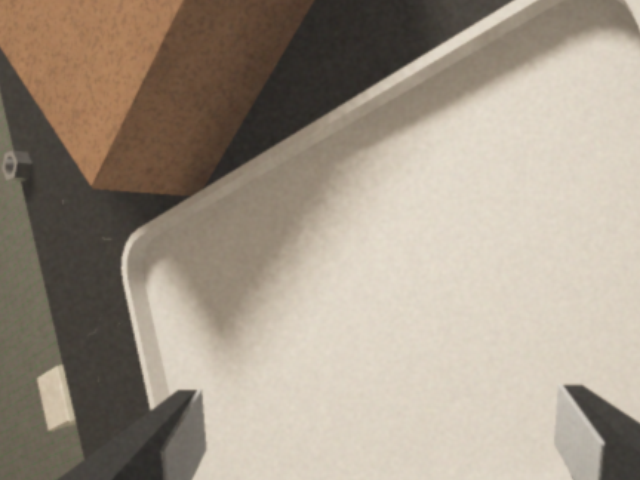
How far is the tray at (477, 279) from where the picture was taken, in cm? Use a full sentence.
Measured from the camera, the tray at (477, 279) is 20.1cm away.
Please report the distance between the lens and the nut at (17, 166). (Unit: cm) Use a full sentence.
The depth at the nut at (17, 166) is 40.5cm.
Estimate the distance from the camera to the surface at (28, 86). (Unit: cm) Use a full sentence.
The distance between the lens and the surface at (28, 86) is 29.0cm.
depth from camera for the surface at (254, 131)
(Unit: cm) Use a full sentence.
The depth of the surface at (254, 131) is 27.7cm.
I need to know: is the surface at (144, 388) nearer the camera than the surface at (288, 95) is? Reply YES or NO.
NO
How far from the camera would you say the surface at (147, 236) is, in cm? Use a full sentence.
Measured from the camera, the surface at (147, 236) is 31.7cm away.
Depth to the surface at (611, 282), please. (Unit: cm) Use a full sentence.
From where the picture was taken, the surface at (611, 282) is about 17.2cm away.
